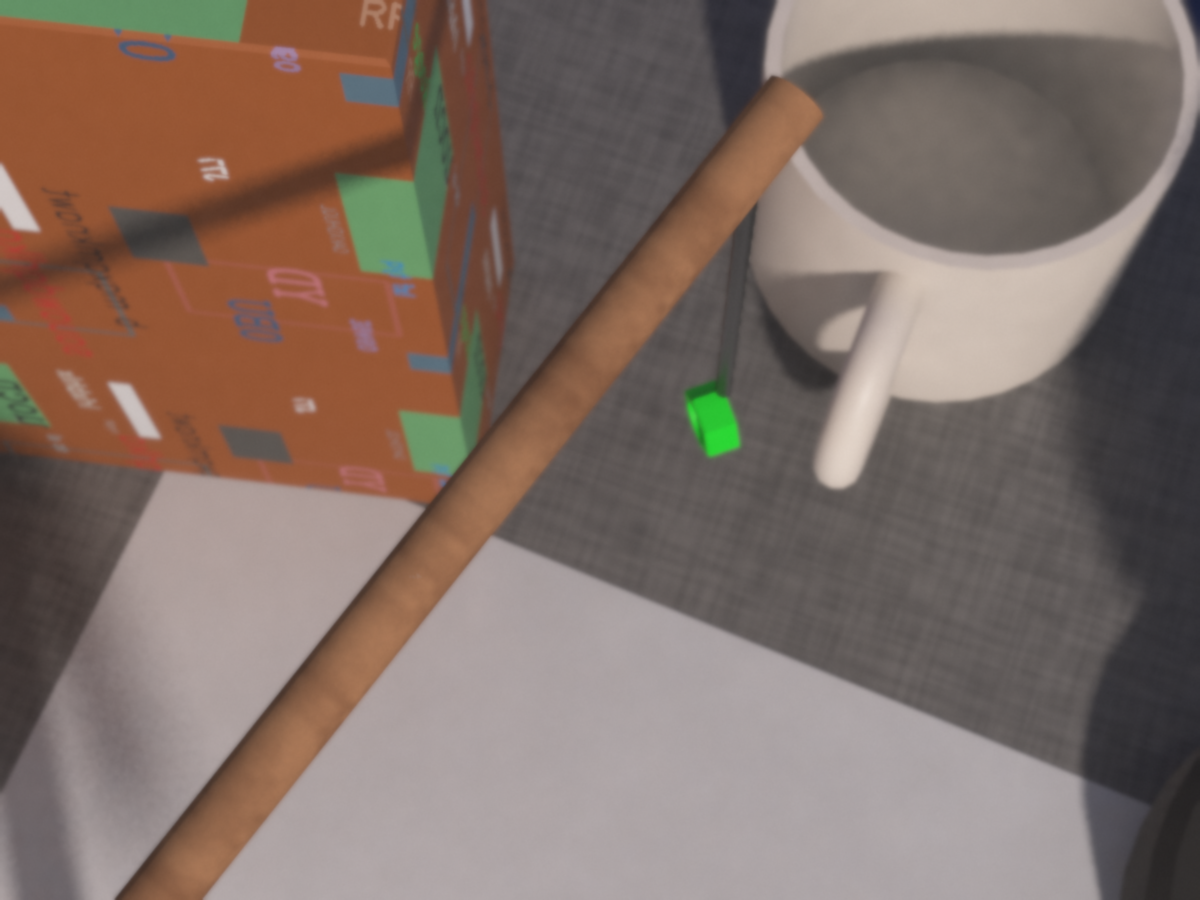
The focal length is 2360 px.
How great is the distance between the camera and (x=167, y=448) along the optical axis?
1.640 ft

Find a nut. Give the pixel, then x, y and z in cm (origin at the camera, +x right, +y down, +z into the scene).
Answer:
(711, 419), at (1.7, -0.5, 35.7)

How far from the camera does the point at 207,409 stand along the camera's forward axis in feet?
1.544

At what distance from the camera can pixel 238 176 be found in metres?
0.358

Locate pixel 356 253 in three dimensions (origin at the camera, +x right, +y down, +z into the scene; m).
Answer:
(-0.039, -0.032, 0.382)

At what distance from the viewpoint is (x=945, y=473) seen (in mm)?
516

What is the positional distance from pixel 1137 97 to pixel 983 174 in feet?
0.155

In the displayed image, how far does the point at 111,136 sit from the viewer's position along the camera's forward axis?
0.350 meters

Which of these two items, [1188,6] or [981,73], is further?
[1188,6]

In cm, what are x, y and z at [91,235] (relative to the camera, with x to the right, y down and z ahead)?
(-8.4, -3.5, 38.9)

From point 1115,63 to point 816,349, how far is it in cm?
8.8

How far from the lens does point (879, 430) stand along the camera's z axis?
51.9cm

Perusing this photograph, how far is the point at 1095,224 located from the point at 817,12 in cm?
8.5

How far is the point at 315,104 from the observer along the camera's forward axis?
33.1cm

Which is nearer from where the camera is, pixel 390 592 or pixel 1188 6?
pixel 390 592

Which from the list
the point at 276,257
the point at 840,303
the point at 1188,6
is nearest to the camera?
the point at 276,257

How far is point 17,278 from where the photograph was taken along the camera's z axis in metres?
0.413

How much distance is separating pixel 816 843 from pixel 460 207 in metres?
0.161
